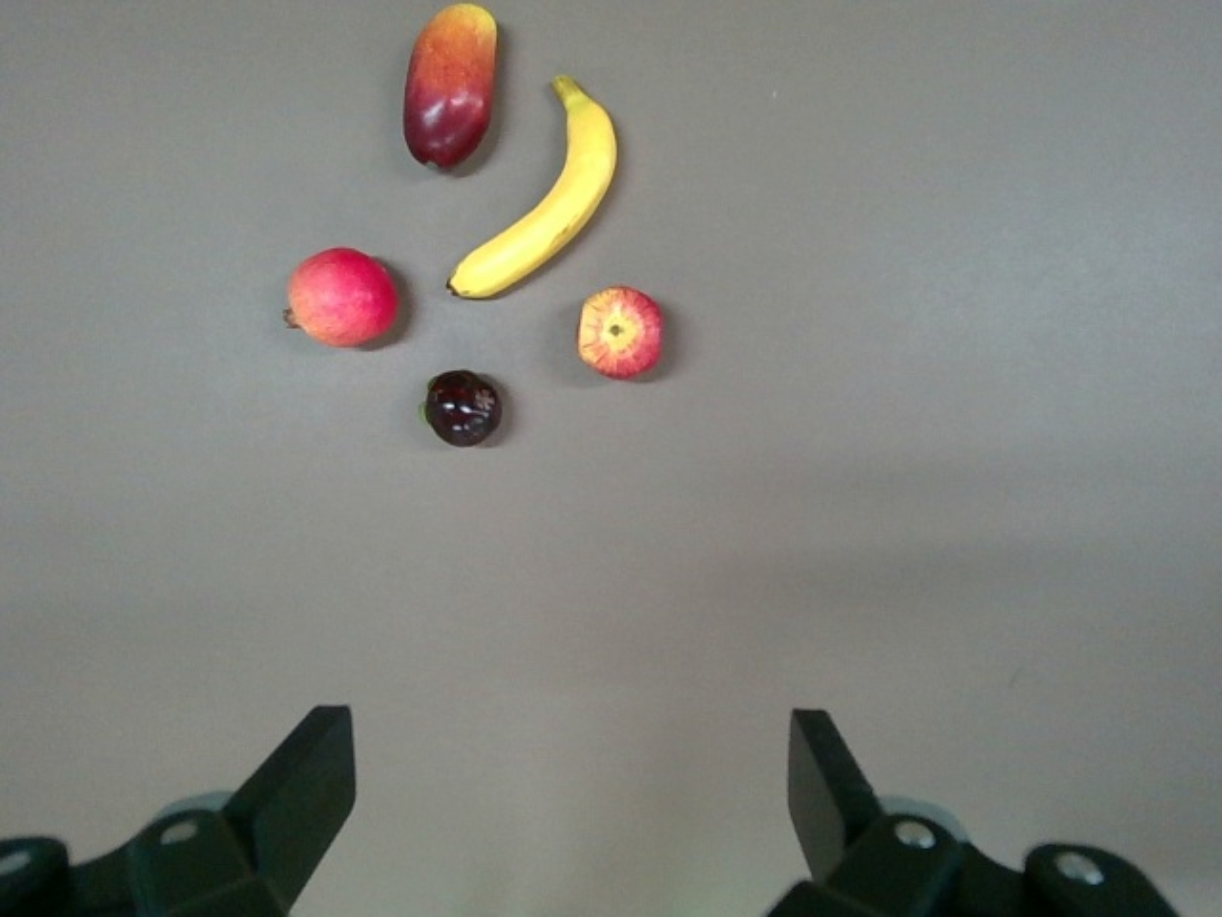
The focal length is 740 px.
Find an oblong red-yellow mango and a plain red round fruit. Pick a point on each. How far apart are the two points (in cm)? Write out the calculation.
Oblong red-yellow mango: at (451, 86), depth ≈ 54.0 cm
Plain red round fruit: at (344, 297), depth ≈ 55.2 cm
Difference in the image plane ≈ 17.3 cm
Depth difference = 55.2 − 54.0 = 1.2 cm
Total distance = √(difference in the image plane² + depth difference²) = √(17.3² + 1.2²) = 17.3 cm
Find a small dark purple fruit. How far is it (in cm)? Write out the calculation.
Location: (463, 409)
Edges: (422, 408), (501, 408)
Span in the image = 501 − 422 = 79 px
True span ≈ 6.0 cm
Distance from the camera = focal length × true span ÷ span in the image = 740 × 6.0 ÷ 79 = 56.2 cm
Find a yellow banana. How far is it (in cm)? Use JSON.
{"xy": [545, 201], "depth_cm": 57.1}
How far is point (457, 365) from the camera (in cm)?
62.0
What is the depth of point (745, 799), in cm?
65.5
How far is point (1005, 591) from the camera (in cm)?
62.4
